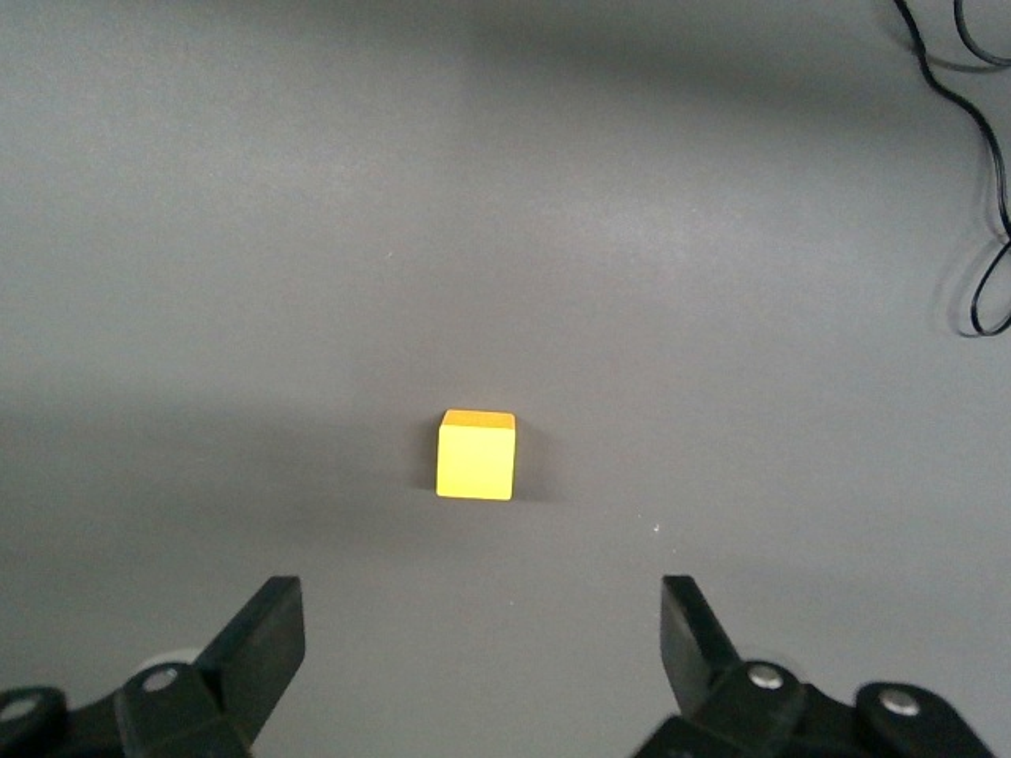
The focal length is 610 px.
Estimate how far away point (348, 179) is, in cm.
42.3
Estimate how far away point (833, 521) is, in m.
0.470
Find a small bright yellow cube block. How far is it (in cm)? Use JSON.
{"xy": [476, 438], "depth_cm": 40.5}
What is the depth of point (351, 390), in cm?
44.6
